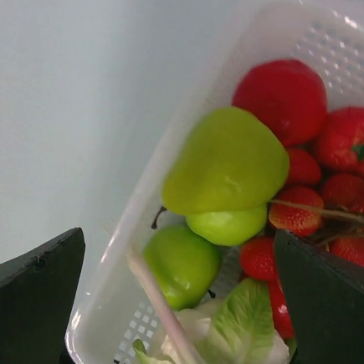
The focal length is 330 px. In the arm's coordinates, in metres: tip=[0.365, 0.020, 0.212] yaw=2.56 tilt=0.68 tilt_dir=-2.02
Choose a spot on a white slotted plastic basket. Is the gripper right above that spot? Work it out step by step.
White slotted plastic basket: at (345, 52)
Going straight down, the gripper lands at: (190, 198)
Error right in the picture: about 0.105 m
Error up in the picture: about 0.098 m
Picture right, in the arm's axes = (cos(yaw), sin(yaw)) = (cos(2.56), sin(2.56)) = (-0.836, 0.549)
Picture up, in the arm's axes = (-sin(yaw), cos(yaw)) = (-0.549, -0.836)
Move = error right * picture right + error up * picture up = 0.105 * (-0.836, 0.549) + 0.098 * (-0.549, -0.836) = (-0.142, -0.024) m
New position = tip + move = (0.365, 0.020) + (-0.142, -0.024) = (0.223, -0.004) m
Length of the move = sqrt((-0.142)^2 + (-0.024)^2) = 0.144 m
Lined up (within 0.02 m)? 0.144 >= 0.02, so no
